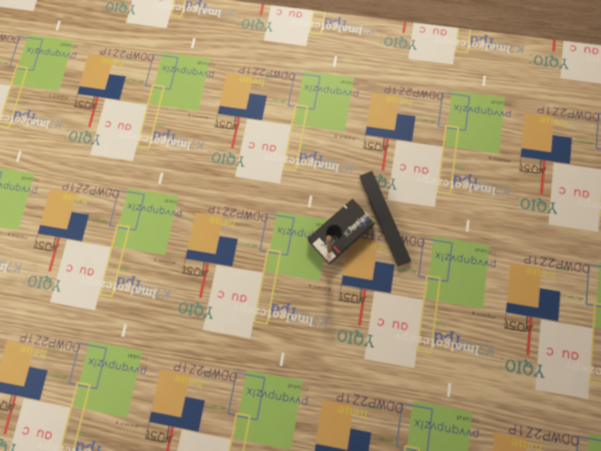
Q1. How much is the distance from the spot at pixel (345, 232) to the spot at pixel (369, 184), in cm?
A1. 5.7 cm.

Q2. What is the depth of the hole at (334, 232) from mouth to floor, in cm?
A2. 1.1 cm.

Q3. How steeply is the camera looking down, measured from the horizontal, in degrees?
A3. 76°.

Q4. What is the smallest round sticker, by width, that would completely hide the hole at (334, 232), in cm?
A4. 1.6 cm.

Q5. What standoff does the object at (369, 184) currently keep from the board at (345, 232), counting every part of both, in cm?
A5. 0.6 cm.

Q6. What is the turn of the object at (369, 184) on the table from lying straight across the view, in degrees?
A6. 69°.

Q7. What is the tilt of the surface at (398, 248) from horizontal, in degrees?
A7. 0°.

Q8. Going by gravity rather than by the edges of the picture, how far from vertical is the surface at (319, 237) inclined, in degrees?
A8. 90°.

